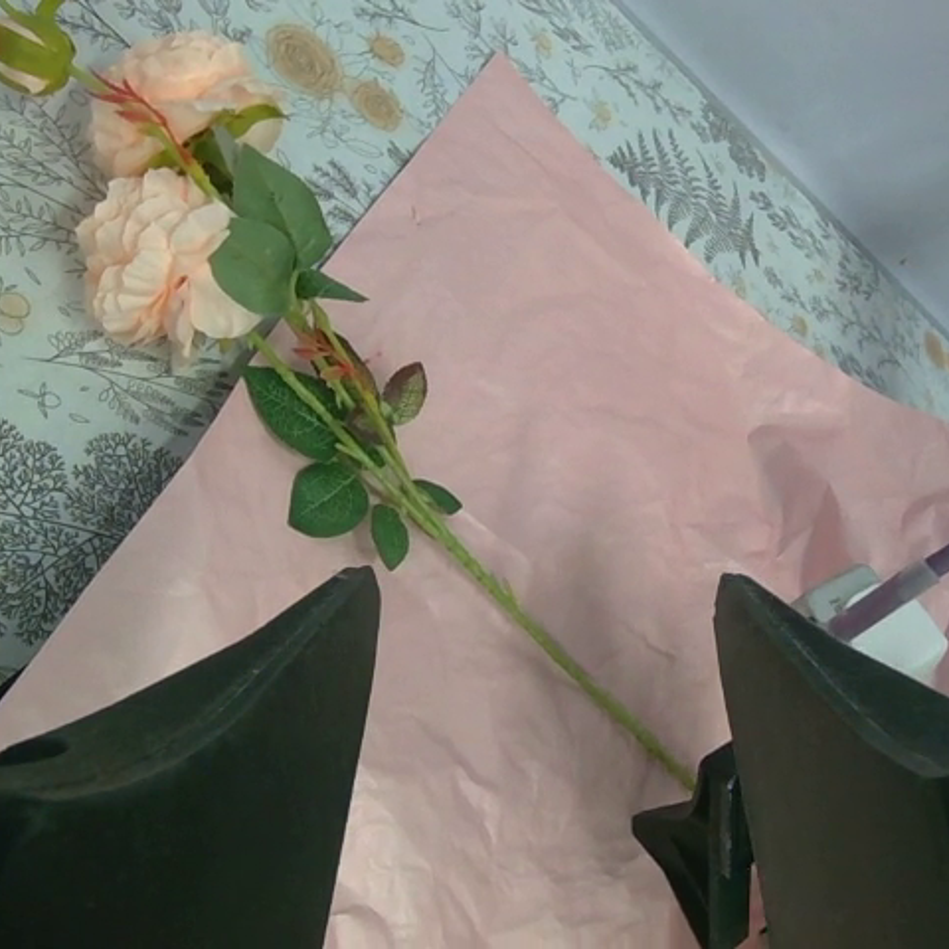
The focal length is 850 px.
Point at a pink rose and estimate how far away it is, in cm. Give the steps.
Location: (155, 232)
Edge pixels: (139, 179), (183, 358)
Apparent size = sqrt((183 - 139)^2 + (358 - 179)^2) = 184 px
Real size: about 6.3 cm
Distance from the camera = focal length * real size / apparent size = 850 * 6.3 / 184 = 29.1 cm
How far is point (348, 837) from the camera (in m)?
0.316
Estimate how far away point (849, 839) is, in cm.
8.4
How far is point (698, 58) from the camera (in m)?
0.656
